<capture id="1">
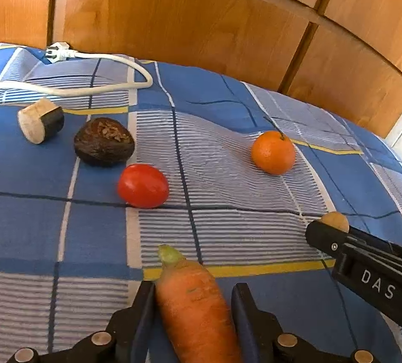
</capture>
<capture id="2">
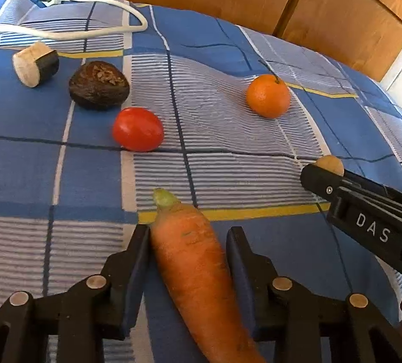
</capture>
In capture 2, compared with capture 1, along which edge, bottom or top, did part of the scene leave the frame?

Top

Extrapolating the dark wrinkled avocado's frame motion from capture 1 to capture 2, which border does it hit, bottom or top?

Top

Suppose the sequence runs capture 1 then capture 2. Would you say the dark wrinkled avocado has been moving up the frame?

Yes

